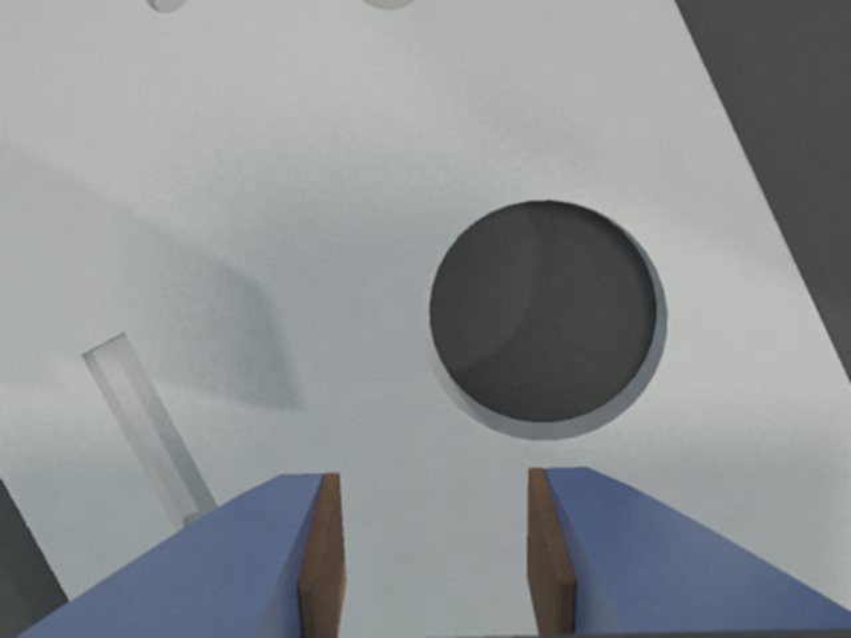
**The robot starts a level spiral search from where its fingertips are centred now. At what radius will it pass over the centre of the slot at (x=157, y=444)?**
2.1 inches

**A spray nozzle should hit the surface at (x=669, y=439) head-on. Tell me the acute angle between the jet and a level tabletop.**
90 deg

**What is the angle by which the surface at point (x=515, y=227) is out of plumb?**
90 deg

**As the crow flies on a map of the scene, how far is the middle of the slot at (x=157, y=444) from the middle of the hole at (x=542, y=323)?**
2.9 inches

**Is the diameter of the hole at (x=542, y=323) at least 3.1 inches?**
no

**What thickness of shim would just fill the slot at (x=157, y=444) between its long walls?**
0.4 inches

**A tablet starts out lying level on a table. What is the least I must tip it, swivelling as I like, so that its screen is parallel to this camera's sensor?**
11 deg

